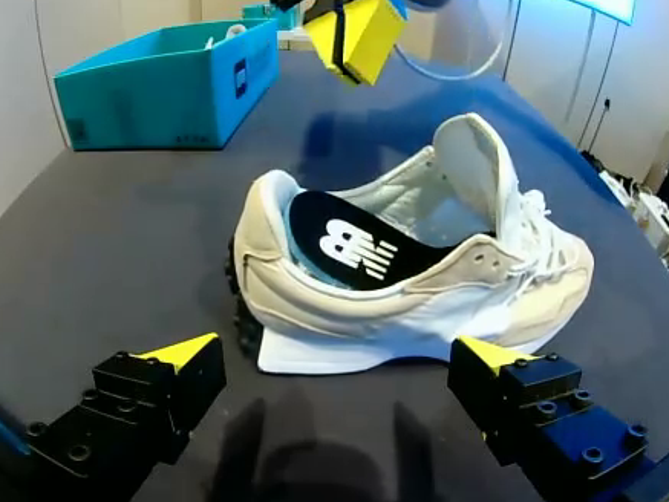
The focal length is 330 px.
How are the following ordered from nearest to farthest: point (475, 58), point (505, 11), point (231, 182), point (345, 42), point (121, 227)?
point (345, 42), point (121, 227), point (231, 182), point (505, 11), point (475, 58)

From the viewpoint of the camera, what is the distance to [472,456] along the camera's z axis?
0.541 feet

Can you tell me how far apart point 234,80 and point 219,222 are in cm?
23.9

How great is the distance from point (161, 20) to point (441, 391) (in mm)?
2822

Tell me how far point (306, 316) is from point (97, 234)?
274 mm

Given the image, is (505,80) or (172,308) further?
(505,80)

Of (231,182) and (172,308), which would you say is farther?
(231,182)

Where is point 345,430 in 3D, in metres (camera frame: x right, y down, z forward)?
(0.006, 0.113, 0.181)

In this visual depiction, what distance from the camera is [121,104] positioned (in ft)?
1.142

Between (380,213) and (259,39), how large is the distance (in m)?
0.459

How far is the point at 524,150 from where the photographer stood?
1.511 feet

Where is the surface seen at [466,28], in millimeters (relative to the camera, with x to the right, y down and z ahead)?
(858, -1416, 1598)

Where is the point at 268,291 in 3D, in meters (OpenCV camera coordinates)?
(-0.033, 0.020, 0.158)

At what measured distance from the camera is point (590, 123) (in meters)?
1.700

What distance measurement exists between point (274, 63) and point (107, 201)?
0.466m

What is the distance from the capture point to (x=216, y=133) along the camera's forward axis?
0.387 metres

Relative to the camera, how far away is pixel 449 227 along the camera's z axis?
209mm

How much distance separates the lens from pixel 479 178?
0.173 metres

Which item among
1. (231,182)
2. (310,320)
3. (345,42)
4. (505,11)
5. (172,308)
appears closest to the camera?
(345,42)

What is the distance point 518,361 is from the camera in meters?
0.073

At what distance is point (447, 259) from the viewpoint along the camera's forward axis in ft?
0.467

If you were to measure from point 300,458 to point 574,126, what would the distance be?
260.7 centimetres

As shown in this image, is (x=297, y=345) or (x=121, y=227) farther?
(x=121, y=227)
